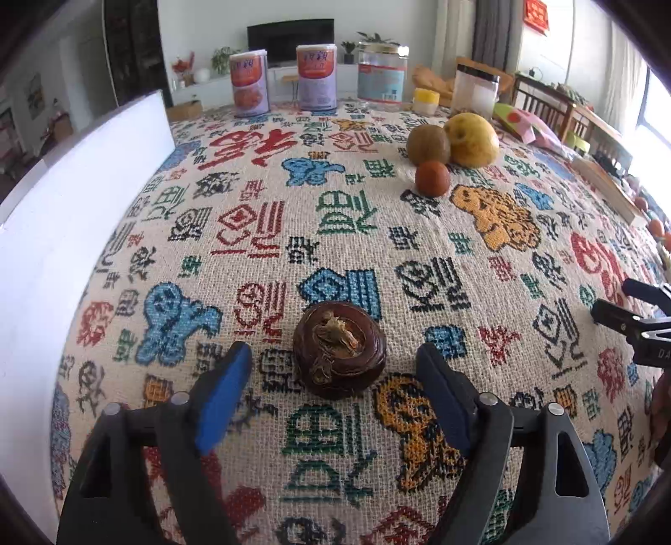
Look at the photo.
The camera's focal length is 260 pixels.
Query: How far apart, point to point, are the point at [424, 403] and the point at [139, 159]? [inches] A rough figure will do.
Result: Around 14in.
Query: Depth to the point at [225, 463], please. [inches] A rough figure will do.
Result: About 3in from the camera.
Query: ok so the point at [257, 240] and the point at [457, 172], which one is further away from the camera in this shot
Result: The farther one is the point at [457, 172].
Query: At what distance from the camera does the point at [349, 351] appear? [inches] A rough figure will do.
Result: Close to 4in.
